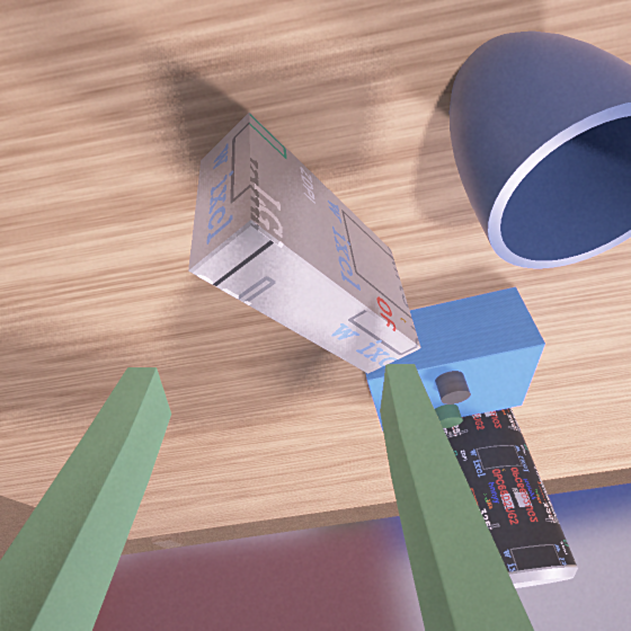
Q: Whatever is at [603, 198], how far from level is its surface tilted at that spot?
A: 89 deg.
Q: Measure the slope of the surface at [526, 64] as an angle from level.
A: 84 deg.
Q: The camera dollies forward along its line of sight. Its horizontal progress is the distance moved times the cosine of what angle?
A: 37 deg.
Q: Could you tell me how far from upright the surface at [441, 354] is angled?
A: 0 deg.
